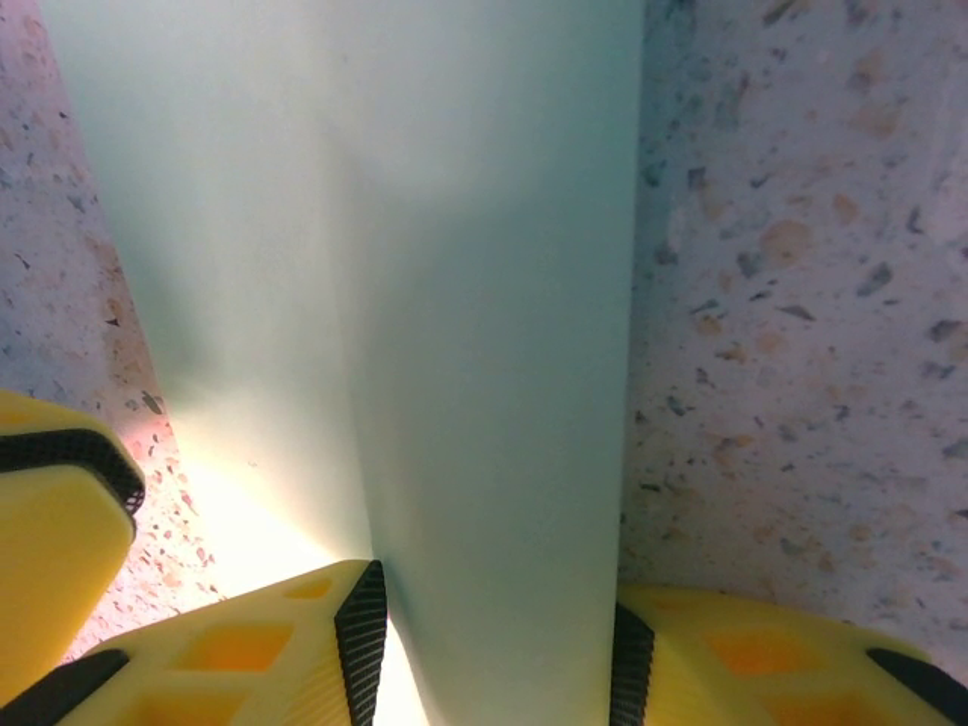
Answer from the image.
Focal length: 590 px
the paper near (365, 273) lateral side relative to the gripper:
left
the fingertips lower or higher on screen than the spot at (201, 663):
higher
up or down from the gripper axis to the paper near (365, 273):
up
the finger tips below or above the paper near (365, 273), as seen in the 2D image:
below
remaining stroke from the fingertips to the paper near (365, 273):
0.7 cm
